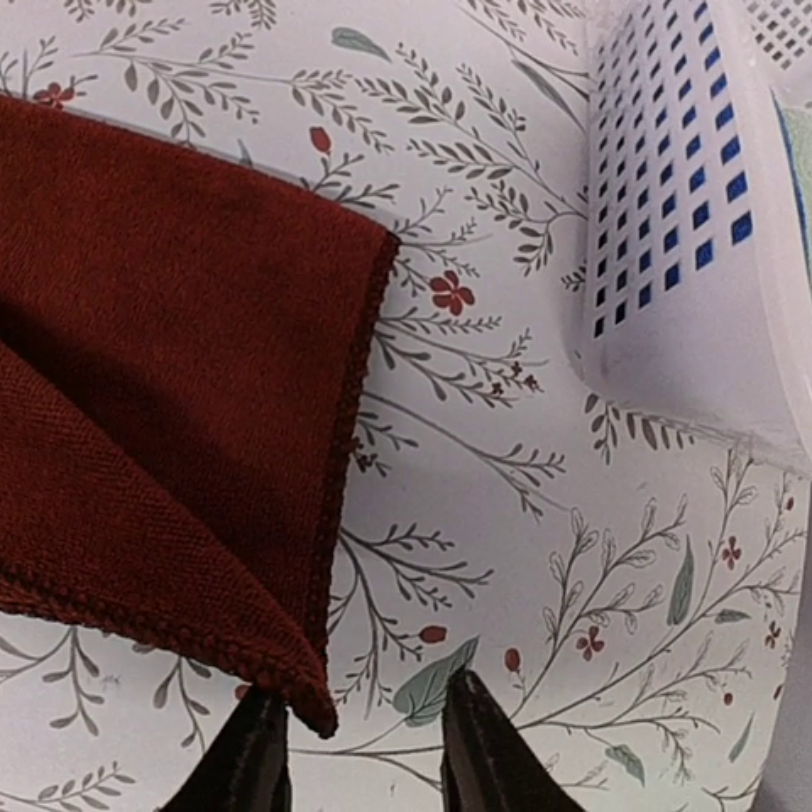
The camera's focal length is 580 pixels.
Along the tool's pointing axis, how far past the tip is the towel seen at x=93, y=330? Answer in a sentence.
For the fingertips to be even with the towel seen at x=93, y=330, the arm must advance 65mm.
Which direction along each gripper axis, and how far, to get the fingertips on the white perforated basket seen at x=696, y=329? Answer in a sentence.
From the current fingertip position, the white perforated basket is reached by moving 75mm right, 53mm up and 48mm forward.
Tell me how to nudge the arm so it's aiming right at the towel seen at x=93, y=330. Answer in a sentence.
Lining up the fingers on the towel seen at x=93, y=330 means moving them 66mm left and 47mm up.
